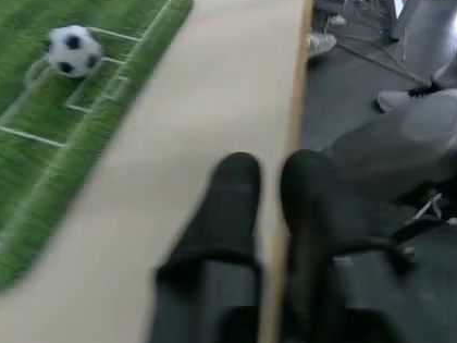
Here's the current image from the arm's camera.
(1) Teleop here, how wide is the ball so I can set the jaws? (Unit: centimeters)
Solution: 2.4 cm
(2) What's the z-distance of the ball from the camera? (Unit: centimeters)
Solution: 18.7 cm
